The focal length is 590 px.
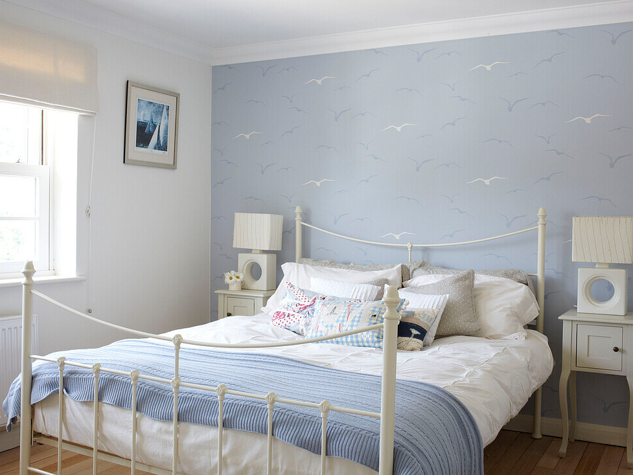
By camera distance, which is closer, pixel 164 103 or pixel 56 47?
pixel 56 47

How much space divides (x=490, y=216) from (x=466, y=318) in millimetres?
772

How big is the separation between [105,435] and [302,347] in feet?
2.97

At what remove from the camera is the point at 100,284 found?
3555 mm

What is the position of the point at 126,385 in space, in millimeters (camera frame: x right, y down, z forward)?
(-668, 520, 2073)

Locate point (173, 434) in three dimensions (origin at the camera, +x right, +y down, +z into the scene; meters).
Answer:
(-0.46, 0.64, 1.92)

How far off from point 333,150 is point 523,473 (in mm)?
2245

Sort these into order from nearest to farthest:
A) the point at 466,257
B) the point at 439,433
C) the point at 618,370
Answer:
the point at 439,433 → the point at 618,370 → the point at 466,257

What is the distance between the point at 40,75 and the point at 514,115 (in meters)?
2.63

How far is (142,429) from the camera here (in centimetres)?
203

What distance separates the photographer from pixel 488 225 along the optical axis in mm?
3504

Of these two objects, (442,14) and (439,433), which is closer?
(439,433)

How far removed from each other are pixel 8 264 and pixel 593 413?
3.33m

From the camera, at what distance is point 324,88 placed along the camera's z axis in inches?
156

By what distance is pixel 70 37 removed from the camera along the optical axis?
330 centimetres

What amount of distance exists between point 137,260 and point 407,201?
177 centimetres

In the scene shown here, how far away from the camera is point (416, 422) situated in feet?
5.61

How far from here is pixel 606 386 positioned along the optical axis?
324 centimetres

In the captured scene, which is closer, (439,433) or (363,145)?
(439,433)

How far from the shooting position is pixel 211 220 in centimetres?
441

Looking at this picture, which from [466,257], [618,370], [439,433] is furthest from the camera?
[466,257]

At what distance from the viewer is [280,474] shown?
1755 millimetres

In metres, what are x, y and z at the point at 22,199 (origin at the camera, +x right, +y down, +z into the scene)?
(-1.64, -0.21, 3.31)
